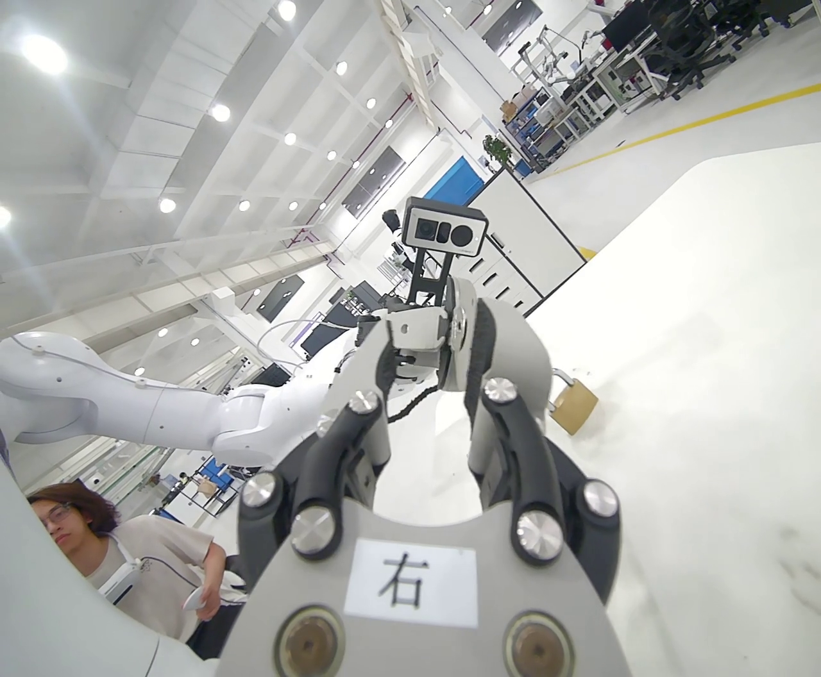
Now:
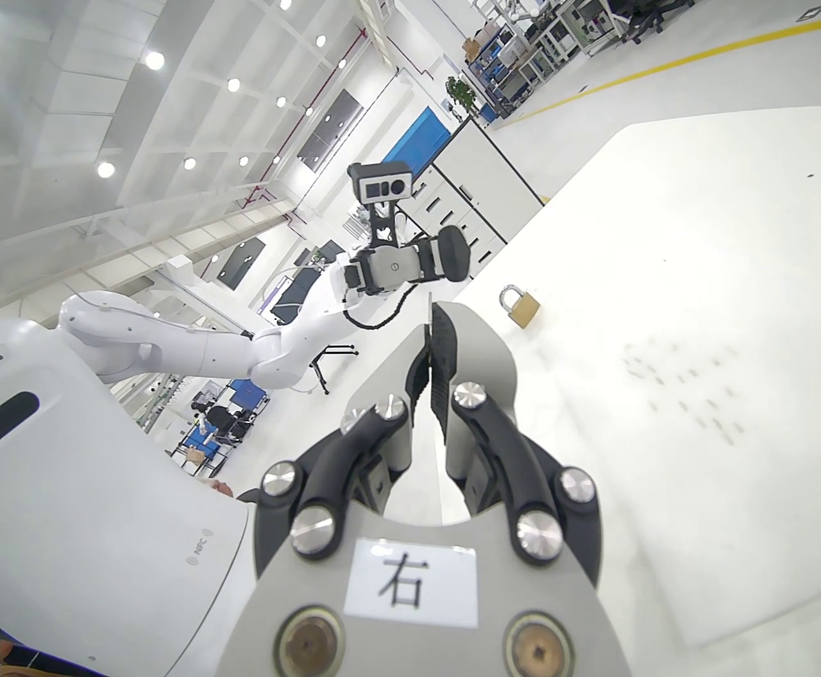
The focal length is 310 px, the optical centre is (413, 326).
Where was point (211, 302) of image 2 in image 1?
[247, 333]
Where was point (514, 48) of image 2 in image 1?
[550, 108]
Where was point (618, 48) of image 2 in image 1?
[656, 105]
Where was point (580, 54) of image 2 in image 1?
[616, 112]
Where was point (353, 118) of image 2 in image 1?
[395, 172]
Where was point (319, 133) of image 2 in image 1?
[363, 183]
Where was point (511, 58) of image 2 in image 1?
[547, 118]
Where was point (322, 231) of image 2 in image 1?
[358, 271]
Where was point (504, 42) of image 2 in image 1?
[540, 104]
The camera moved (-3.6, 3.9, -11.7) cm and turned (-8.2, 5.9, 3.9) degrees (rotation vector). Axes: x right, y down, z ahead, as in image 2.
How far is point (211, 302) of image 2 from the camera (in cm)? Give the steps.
Same point in image 1: (247, 333)
Lens distortion: small
Corrected for the turn = (247, 333) rotated by (8.2, -5.9, -3.9) degrees = (202, 301)
Parallax in x = 202 - 211 = -9 px, too small to triangulate
Estimated depth ≈ 418.8 cm
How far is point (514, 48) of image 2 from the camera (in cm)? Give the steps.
Same point in image 1: (550, 108)
Lens distortion: too large to triangulate
Estimated depth ≈ 433.6 cm
